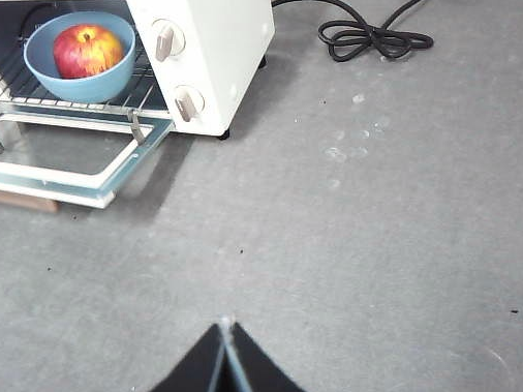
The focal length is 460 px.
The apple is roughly 71 mm across.
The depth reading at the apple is 479 mm.
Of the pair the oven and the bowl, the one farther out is the oven.
